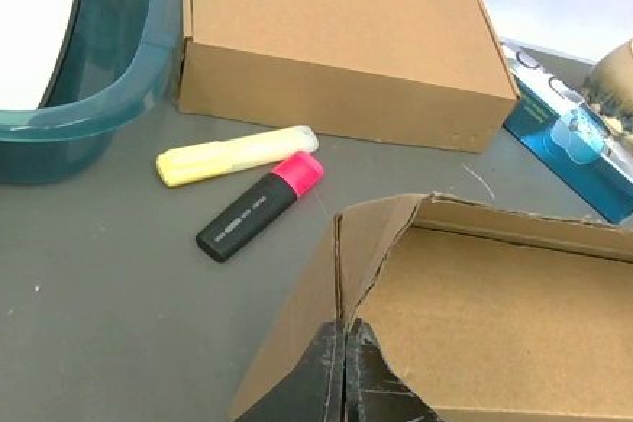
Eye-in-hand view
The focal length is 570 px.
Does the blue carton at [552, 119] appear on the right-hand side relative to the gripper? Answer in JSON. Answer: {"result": true}
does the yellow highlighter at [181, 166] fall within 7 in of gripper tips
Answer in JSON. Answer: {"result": false}
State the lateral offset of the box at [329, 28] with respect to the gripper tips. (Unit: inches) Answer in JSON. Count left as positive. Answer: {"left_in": 0.5}
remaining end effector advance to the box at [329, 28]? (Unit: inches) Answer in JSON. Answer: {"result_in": 12.4}
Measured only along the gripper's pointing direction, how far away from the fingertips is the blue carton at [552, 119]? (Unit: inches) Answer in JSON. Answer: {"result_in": 13.5}
